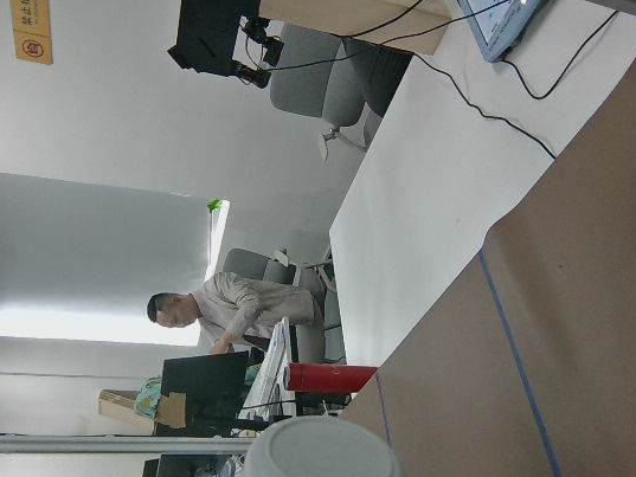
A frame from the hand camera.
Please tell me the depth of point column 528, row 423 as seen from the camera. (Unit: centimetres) 64.3cm
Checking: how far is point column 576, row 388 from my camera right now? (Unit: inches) 22.8in
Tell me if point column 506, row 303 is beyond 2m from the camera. no
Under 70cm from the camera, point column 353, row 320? no
